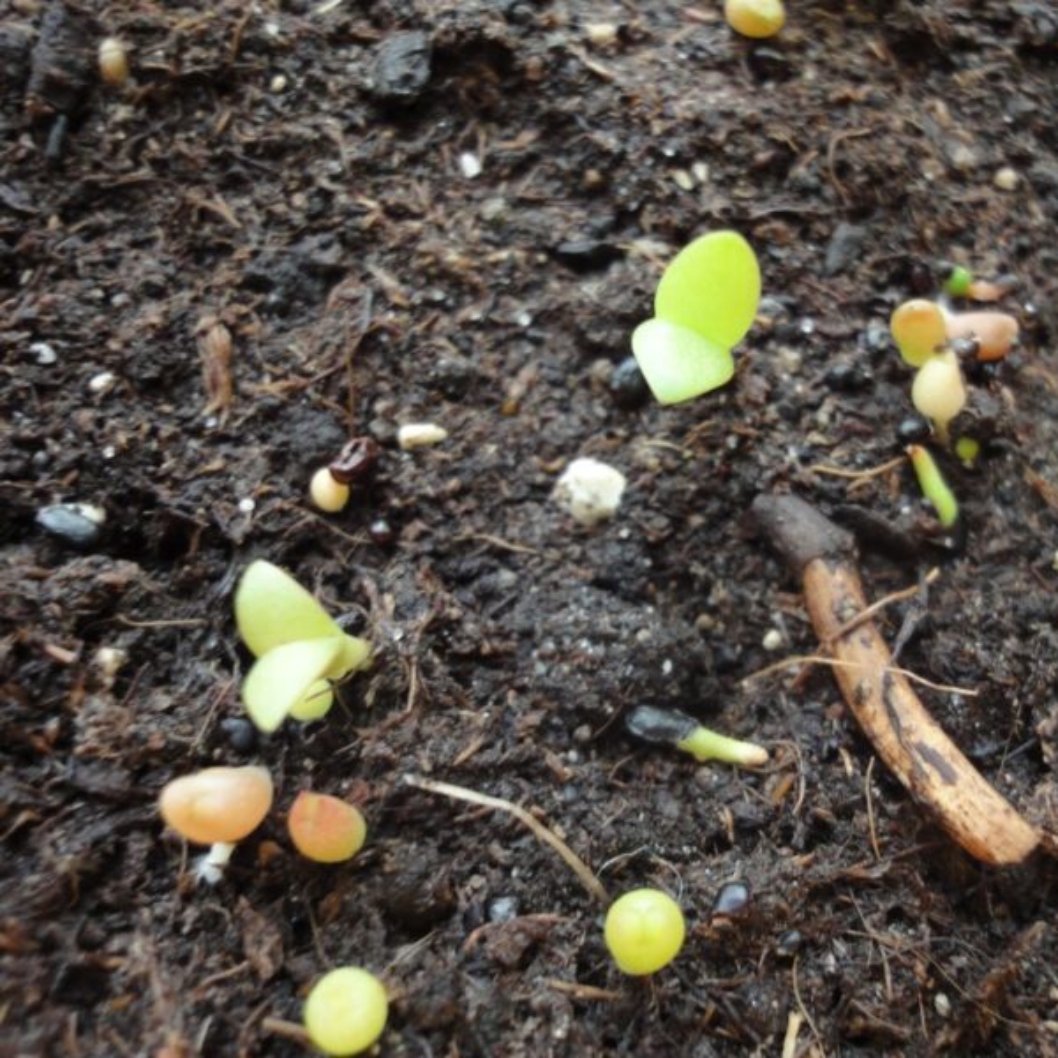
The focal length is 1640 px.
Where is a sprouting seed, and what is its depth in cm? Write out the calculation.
Location: (699, 318)
Edge pixels: (662, 402), (737, 233)
Apparent size = sqrt((737 - 662)^2 + (402 - 233)^2) = 185 px
Actual size: about 1.0 cm
Distance from the camera = focal length * actual size / apparent size = 1640 * 1.0 / 185 = 8.9 cm
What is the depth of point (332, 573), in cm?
9.1
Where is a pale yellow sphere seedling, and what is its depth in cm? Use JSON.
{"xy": [217, 803], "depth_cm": 8.0}
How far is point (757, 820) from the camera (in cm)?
8.9
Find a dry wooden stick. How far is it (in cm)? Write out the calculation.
Location: (889, 690)
Edge pixels: (766, 496), (998, 863)
Apparent size = sqrt((998 - 766)^2 + (863 - 496)^2) = 434 px
Actual size: about 2.4 cm
Distance from the camera = focal length * actual size / apparent size = 1640 * 2.4 / 434 = 9.1 cm
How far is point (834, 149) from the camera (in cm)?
10.3
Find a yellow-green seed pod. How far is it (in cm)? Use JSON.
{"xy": [644, 931], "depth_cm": 8.1}
